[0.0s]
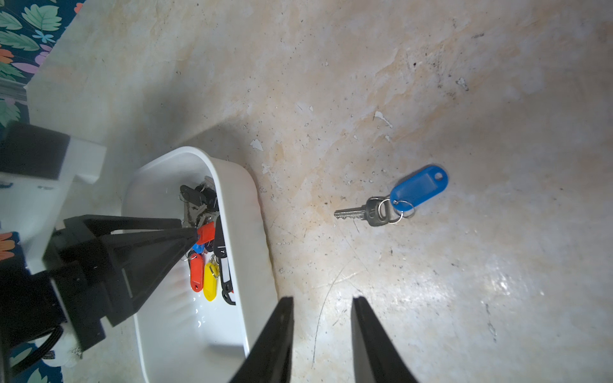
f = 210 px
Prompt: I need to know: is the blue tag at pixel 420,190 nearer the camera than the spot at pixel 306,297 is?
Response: Yes

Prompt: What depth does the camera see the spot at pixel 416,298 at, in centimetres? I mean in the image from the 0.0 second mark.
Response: About 18.4cm.

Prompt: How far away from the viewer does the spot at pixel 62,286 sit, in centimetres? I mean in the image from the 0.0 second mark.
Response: About 14.1cm from the camera.

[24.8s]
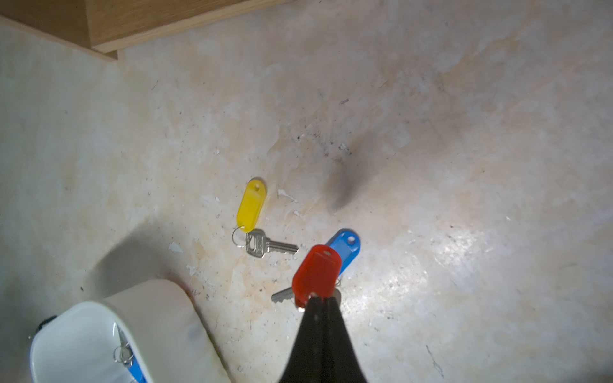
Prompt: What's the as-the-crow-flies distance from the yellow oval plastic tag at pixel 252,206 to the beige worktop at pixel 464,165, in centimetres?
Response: That's roughly 17.3cm.

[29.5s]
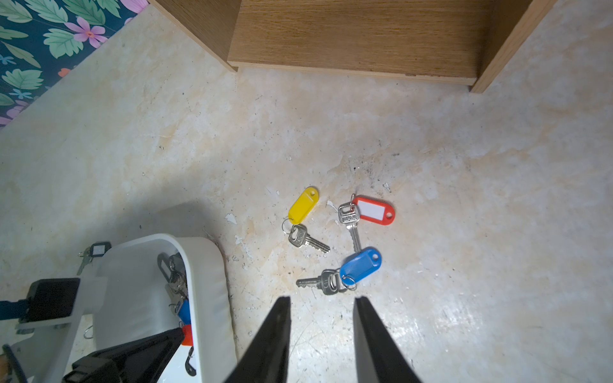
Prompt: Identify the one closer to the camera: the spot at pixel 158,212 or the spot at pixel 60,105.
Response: The spot at pixel 158,212 is closer to the camera.

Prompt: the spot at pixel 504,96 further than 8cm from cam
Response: Yes

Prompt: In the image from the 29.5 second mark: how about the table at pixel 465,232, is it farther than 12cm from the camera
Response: Yes

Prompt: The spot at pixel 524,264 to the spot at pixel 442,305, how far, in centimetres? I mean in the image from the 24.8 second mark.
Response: About 6.1cm, straight-line.

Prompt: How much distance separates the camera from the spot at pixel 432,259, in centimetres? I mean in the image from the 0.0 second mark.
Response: Its depth is about 17.9cm.

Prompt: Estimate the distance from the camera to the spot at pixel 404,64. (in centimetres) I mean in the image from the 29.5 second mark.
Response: Somewhere near 22.1cm.

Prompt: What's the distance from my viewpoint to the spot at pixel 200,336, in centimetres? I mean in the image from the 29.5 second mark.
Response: I'd say 21.6cm.

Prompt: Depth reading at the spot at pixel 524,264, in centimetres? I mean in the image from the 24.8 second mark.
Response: Depth: 14.9cm.

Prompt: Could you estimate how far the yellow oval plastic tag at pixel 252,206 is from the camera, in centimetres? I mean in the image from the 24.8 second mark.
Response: Somewhere near 20.0cm.

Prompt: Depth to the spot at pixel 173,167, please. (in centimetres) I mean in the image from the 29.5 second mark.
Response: Roughly 33.9cm.

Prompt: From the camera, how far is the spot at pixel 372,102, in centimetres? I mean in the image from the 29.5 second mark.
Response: 24.8cm or so.

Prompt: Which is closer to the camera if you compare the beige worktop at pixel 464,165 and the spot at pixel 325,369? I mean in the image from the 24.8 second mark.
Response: That would be the spot at pixel 325,369.

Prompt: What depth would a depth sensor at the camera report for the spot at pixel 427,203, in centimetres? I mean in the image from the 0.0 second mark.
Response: Its depth is about 18.0cm.

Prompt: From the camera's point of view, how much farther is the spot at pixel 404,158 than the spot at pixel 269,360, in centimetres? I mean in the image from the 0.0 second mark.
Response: by 12.6cm

